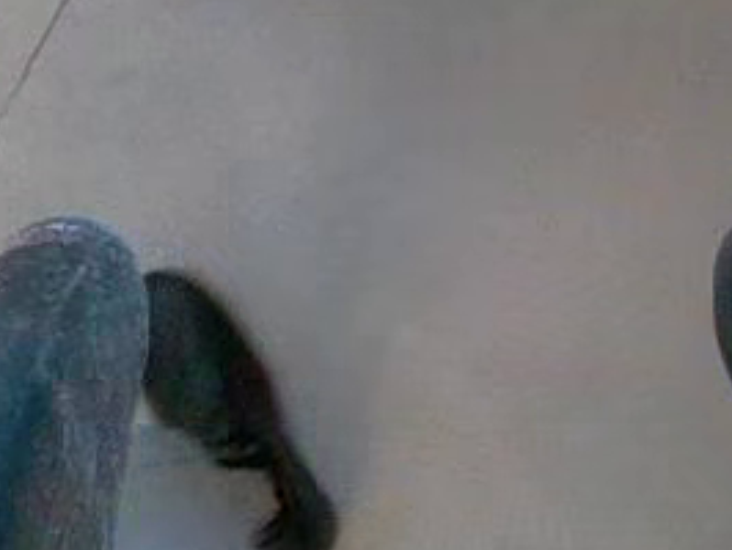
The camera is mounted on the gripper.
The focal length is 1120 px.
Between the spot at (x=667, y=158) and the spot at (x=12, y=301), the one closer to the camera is the spot at (x=12, y=301).
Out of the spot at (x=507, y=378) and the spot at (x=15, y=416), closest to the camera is the spot at (x=15, y=416).
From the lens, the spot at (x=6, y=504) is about 0.063 m away.
